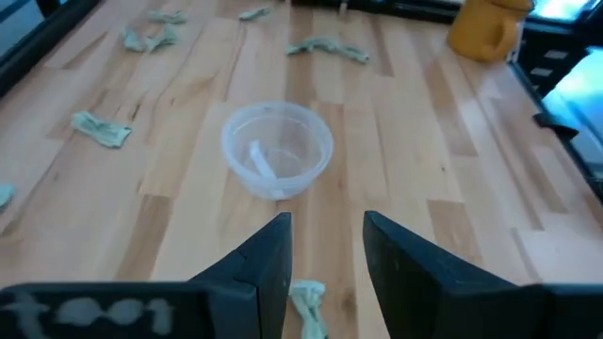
The distance separating the sachet at (307, 303) from the fingertips is 16.8cm.
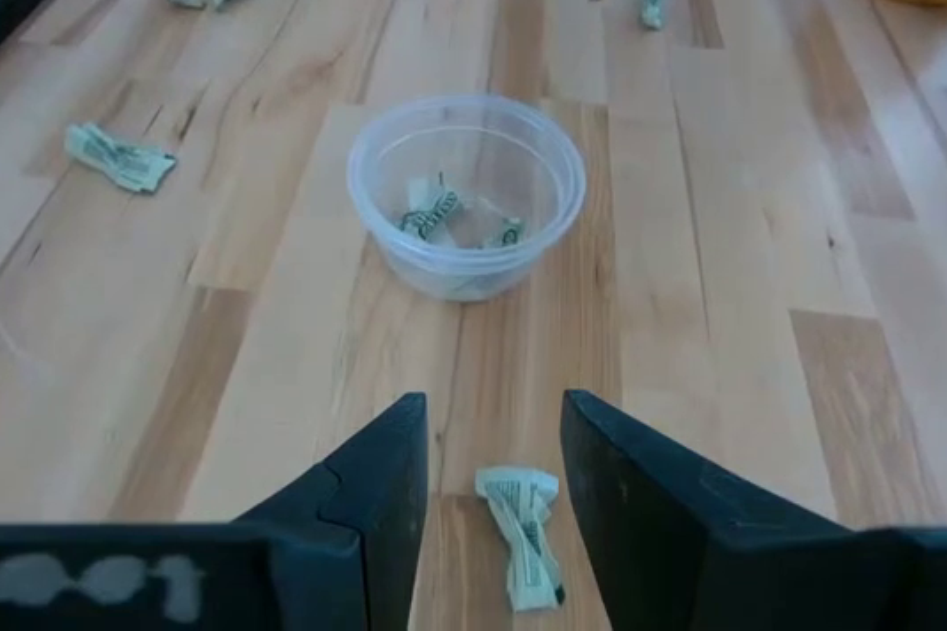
The distance separating the sachet at (522, 534) from the fingertips is 12.8cm.
